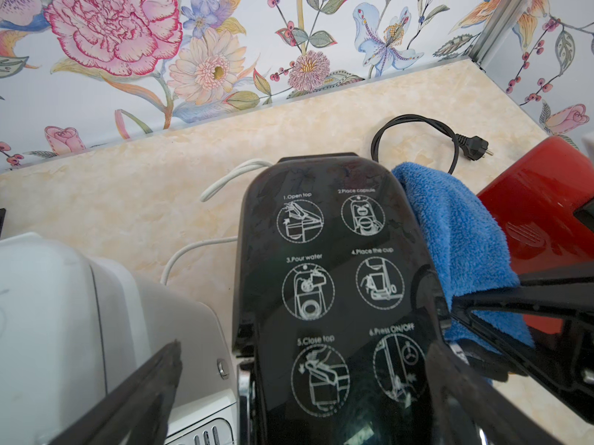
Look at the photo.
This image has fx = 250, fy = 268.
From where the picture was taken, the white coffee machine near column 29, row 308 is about 10.8cm away.
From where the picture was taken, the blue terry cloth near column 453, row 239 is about 15.7cm away.
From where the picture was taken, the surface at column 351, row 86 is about 52.6cm away.
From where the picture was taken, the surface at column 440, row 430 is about 8.3cm away.
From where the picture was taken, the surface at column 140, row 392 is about 7.3cm away.
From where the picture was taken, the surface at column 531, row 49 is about 52.8cm away.
